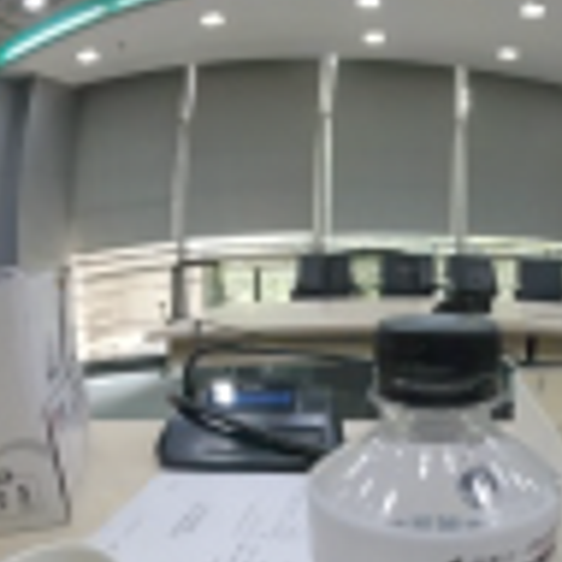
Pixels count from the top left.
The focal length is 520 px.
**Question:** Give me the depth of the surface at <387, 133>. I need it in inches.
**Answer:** The depth is 196.1 inches.

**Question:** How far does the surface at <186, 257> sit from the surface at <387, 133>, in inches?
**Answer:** About 89.5 inches apart.

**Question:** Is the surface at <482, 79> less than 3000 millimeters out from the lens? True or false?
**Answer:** false

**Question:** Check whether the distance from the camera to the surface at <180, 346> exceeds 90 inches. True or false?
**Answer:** false

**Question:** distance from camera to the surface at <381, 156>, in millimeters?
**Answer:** I'd say 4998 millimeters.

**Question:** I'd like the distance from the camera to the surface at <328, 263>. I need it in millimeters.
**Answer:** It's roughly 4561 millimeters from the lens.

